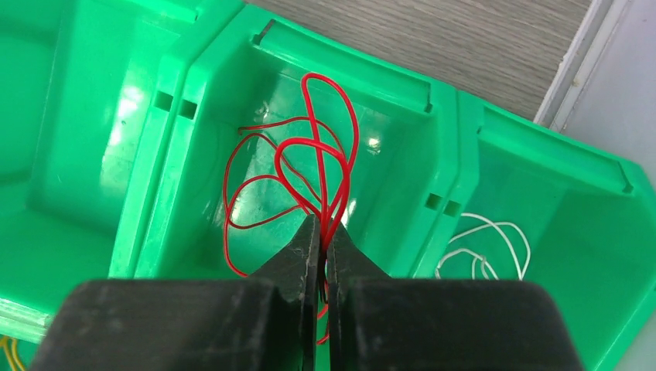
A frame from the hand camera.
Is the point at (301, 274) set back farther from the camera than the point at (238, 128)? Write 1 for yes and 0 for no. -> 0
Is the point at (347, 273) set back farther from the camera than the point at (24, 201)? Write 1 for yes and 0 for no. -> 0
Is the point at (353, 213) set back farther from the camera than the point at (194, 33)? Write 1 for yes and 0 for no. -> 1
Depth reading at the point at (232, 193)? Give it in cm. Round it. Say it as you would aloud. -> Twenty-three centimetres
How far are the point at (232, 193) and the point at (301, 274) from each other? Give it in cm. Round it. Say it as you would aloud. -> Sixteen centimetres
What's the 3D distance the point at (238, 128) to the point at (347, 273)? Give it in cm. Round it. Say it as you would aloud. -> Fifteen centimetres
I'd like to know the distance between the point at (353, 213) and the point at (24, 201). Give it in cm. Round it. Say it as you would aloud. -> Twenty-two centimetres
